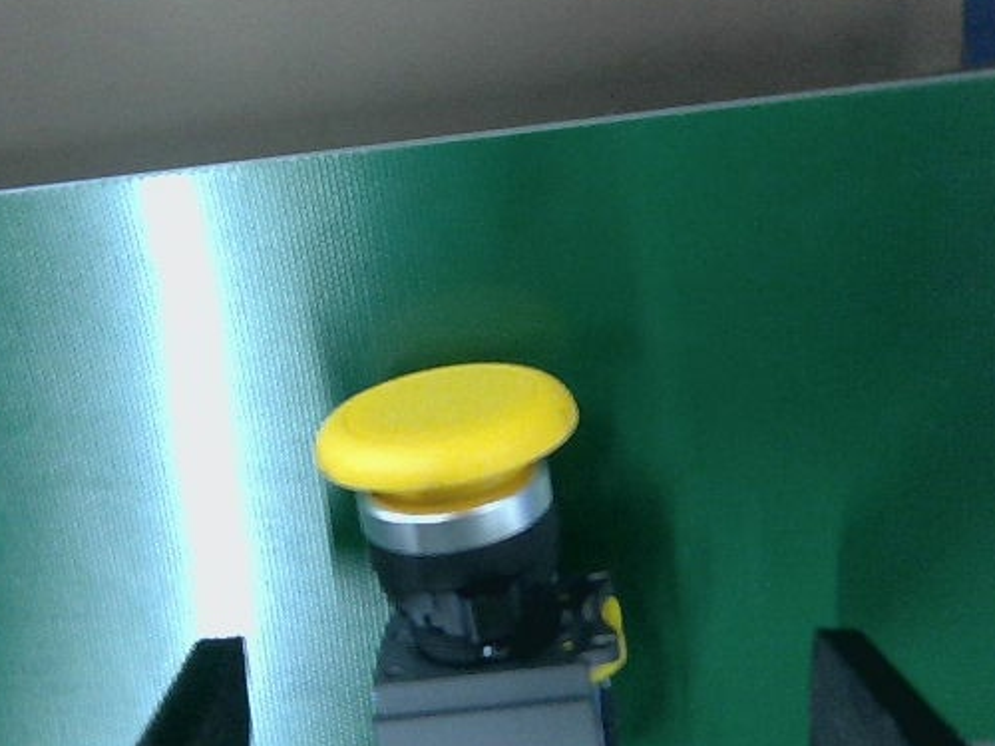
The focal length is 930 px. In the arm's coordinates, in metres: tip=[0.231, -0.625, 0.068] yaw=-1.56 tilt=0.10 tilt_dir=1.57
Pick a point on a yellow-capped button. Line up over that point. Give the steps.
Yellow-capped button: at (444, 434)
Where the gripper would land: (523, 653)
Error right in the picture ≈ -0.011 m
Error up in the picture ≈ 0.043 m
Picture right, in the arm's axes = (cos(yaw), sin(yaw)) = (cos(-1.56), sin(-1.56)) = (0.011, -1.000)
Picture up, in the arm's axes = (-sin(yaw), cos(yaw)) = (1.000, 0.011)
Move = error right · picture right + error up · picture up = -0.011 · (0.011, -1.000) + 0.043 · (1.000, 0.011) = (0.043, 0.011) m
New position = tip + move = (0.231, -0.625) + (0.043, 0.011) = (0.274, -0.614) m
Distance to move = √(0.043² + 0.011²) = 0.044 m
Lined up before the move (within 0.02 m)? 0.044 ≥ 0.02, so no
